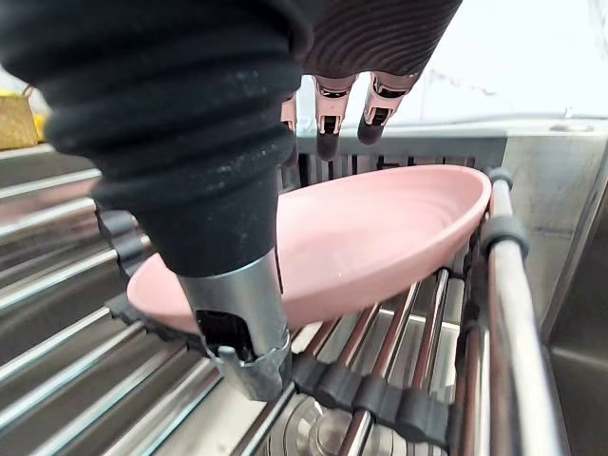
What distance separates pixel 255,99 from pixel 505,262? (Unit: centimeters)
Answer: 8.4cm.
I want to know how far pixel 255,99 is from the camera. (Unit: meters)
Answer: 0.047m.
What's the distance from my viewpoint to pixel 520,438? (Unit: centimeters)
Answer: 5.0cm.
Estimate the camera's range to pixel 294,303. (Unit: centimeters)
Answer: 8.0cm.
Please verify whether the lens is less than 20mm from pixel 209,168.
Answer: No.
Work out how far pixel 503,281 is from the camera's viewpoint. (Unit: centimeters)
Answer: 7.9cm.
